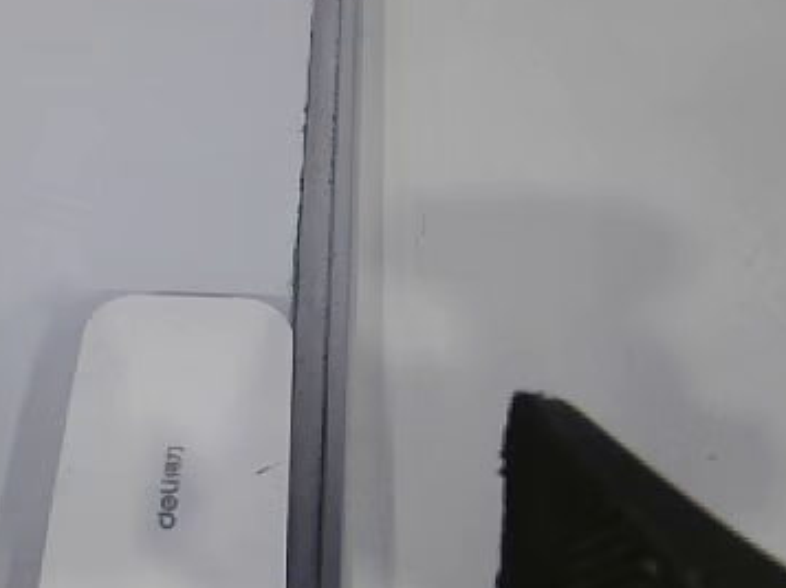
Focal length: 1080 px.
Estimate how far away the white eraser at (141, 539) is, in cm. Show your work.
Physical span ≈ 6.1 cm
Opposite edges: (46, 535), (285, 547)
Span in the image = √((285 − 46)² + (547 − 535)²) = 239 px
Depth = focal length × physical span ÷ span in the image = 1080 × 6.1 ÷ 239 = 27.6 cm
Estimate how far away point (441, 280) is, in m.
0.365
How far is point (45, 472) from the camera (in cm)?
32.0
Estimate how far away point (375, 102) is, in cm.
41.2
